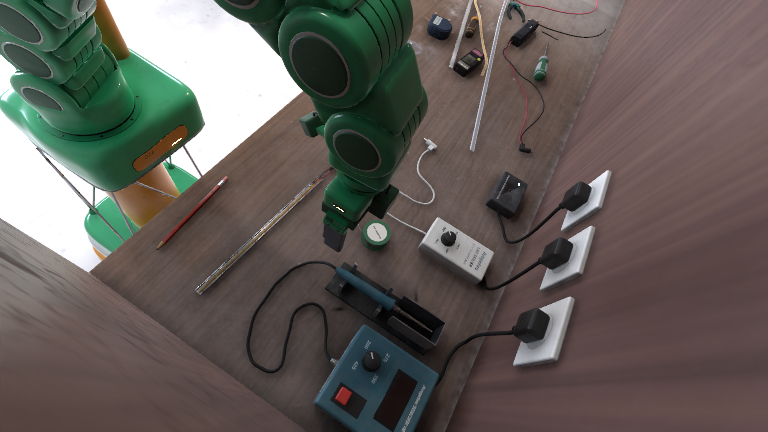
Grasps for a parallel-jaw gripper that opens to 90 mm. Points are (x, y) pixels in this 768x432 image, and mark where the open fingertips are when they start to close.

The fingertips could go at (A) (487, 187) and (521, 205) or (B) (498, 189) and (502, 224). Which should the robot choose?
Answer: A

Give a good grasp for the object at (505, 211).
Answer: [[481, 201], [516, 215]]

